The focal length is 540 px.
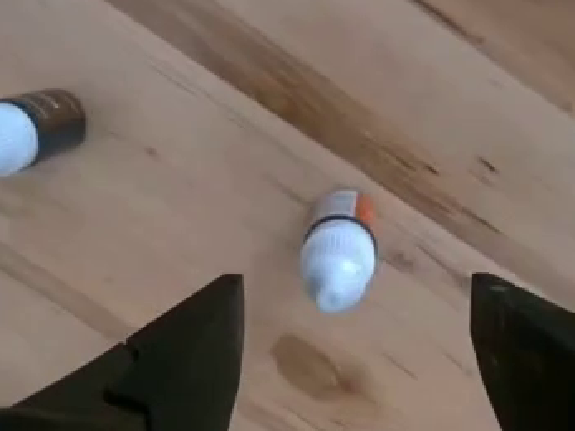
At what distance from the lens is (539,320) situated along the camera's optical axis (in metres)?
0.08

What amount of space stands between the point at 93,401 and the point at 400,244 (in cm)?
11.2

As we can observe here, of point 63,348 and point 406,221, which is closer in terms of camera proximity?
point 406,221

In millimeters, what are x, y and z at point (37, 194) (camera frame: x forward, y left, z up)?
(174, 79, 7)

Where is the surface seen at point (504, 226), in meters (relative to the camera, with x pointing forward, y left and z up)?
(0.150, -0.062, -0.003)

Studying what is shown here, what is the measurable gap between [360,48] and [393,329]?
0.09 m

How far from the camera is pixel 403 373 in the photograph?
6.81 inches

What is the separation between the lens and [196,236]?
16.9 cm

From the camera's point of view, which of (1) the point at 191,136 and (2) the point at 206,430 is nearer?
(2) the point at 206,430

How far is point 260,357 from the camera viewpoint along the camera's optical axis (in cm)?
18.1

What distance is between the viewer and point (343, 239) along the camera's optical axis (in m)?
0.12

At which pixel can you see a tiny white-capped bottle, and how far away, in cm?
[337,249], 12.1 cm

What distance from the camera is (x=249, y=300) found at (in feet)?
0.57

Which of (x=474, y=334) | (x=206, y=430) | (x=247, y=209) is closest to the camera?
(x=206, y=430)

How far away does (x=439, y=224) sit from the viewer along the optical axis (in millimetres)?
153

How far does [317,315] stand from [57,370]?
9.9 cm

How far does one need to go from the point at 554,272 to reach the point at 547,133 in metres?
0.04

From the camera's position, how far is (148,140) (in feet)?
0.53
